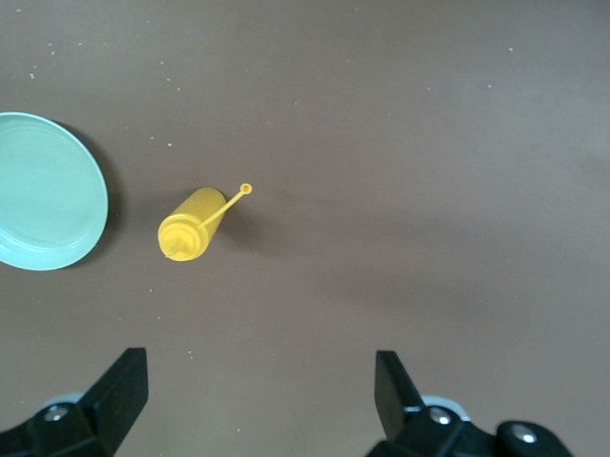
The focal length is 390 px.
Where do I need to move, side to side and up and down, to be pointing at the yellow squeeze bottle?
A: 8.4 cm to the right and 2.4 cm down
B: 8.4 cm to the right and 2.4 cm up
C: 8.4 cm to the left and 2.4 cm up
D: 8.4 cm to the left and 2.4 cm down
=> C
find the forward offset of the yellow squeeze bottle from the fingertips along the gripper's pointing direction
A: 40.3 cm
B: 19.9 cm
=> B
